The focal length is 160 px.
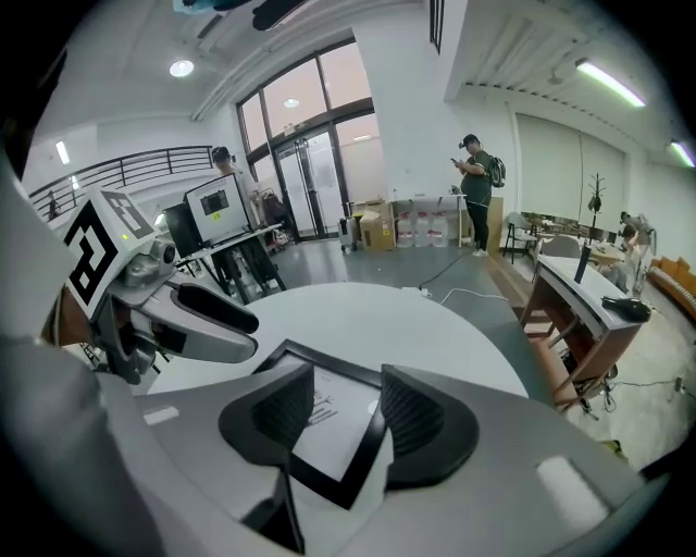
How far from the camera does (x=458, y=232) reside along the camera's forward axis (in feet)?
7.822

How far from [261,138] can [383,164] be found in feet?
10.473

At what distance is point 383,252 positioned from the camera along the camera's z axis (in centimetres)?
249.7

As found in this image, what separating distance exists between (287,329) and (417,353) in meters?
0.205

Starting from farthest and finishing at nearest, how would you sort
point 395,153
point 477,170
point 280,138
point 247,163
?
point 247,163 → point 280,138 → point 395,153 → point 477,170

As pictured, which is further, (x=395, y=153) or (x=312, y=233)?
(x=312, y=233)

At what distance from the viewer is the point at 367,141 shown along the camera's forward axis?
8.524ft

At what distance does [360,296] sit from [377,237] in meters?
2.380

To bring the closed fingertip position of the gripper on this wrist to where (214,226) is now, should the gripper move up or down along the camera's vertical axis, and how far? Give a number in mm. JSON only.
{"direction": "up", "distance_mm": 472}

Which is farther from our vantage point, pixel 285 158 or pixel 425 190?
pixel 285 158

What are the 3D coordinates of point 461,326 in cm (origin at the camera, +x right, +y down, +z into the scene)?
(15.8, 6.2, 19.7)

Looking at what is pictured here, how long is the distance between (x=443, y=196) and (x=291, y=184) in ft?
10.733

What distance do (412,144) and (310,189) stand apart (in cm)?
232.0

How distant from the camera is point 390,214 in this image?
2446 millimetres

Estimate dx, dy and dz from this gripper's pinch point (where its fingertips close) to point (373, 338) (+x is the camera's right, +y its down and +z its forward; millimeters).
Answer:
(43, 27, 115)

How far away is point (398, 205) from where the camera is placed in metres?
2.463

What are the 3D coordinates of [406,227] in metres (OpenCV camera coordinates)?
(0.922, -0.854, 2.452)

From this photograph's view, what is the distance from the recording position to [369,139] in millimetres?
2563

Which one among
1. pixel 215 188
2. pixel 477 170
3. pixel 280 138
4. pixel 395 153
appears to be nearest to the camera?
pixel 215 188

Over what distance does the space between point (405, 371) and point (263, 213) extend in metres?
4.056

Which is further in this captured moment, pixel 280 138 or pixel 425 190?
pixel 280 138

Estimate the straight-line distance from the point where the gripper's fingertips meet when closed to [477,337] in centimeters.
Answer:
19.0

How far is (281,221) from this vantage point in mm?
3635

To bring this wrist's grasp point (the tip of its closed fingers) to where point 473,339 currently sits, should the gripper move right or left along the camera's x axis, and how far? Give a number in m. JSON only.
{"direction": "right", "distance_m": 0.169}

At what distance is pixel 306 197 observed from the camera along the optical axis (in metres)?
3.550

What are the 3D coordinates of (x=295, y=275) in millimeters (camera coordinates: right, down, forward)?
(-778, -89, 2361)

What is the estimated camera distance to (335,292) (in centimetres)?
32.8
